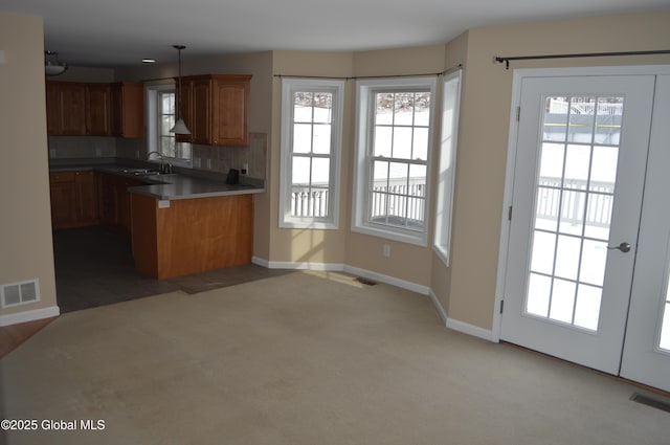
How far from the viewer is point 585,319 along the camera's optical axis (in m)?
3.92

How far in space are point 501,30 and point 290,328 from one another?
2.88 m

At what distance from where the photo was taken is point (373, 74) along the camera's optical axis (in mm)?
5680

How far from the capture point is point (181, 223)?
580cm

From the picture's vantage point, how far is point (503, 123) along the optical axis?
4.15m

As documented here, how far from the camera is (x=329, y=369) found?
378cm

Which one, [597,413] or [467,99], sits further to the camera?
[467,99]

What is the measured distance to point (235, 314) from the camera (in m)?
4.77

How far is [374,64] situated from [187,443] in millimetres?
4176

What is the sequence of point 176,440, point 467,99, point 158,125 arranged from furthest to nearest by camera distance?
point 158,125, point 467,99, point 176,440

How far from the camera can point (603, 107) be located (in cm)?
371

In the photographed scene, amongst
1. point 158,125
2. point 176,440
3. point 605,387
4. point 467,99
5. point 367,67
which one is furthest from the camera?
point 158,125

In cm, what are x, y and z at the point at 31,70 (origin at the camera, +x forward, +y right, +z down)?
(428, -240, -120)

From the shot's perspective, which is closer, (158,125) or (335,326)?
(335,326)

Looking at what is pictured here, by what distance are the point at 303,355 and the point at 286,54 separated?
11.2 feet

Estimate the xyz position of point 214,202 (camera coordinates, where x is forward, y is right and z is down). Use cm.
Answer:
(607, -136, -22)

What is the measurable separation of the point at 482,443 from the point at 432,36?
10.9 feet

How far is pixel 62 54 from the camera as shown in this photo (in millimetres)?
7004

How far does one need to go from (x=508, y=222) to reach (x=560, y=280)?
22.6 inches

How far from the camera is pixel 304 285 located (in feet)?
18.6

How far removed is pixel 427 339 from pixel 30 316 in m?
3.28

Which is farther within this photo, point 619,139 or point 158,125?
point 158,125

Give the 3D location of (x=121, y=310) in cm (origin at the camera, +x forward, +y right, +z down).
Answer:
(477, -188, 78)
